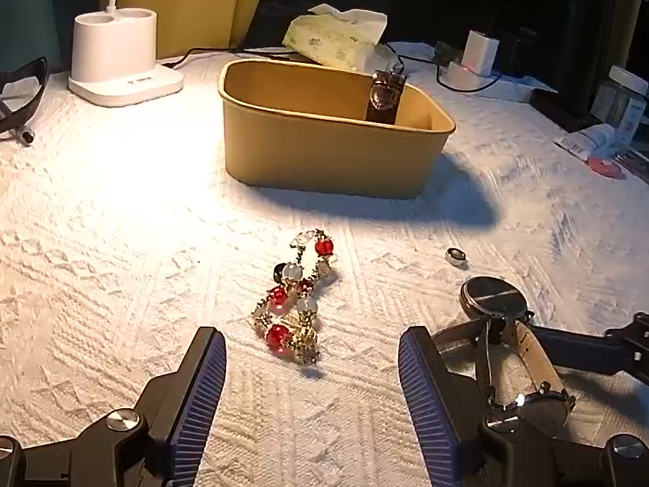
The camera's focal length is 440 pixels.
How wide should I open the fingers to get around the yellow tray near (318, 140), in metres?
About 0.147 metres, judging by the image.
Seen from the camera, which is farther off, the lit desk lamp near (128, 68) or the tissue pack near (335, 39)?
It would be the tissue pack.
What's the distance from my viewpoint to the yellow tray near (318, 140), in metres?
Depth: 0.267 metres.
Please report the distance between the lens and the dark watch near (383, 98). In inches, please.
It's about 11.6 inches away.
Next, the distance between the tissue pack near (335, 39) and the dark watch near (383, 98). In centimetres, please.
About 23.8 centimetres apart.
